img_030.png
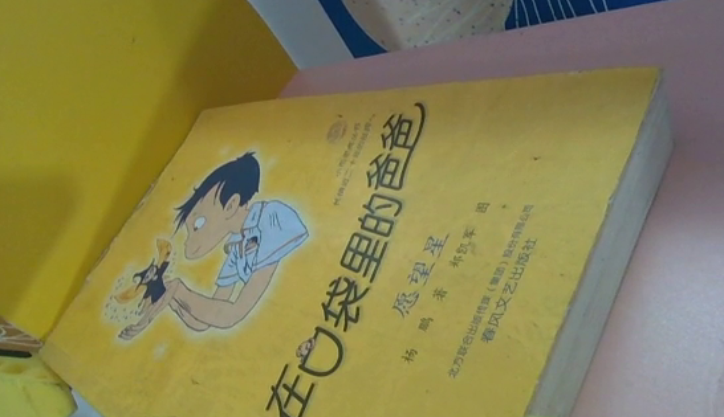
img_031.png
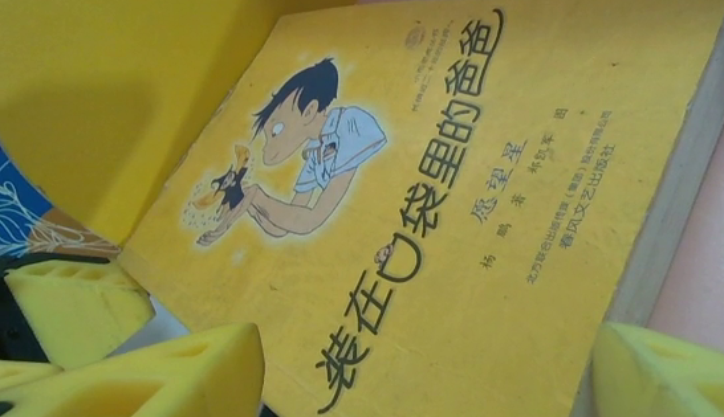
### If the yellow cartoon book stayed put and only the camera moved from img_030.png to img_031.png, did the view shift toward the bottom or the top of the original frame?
the bottom

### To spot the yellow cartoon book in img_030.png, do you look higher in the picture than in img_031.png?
no

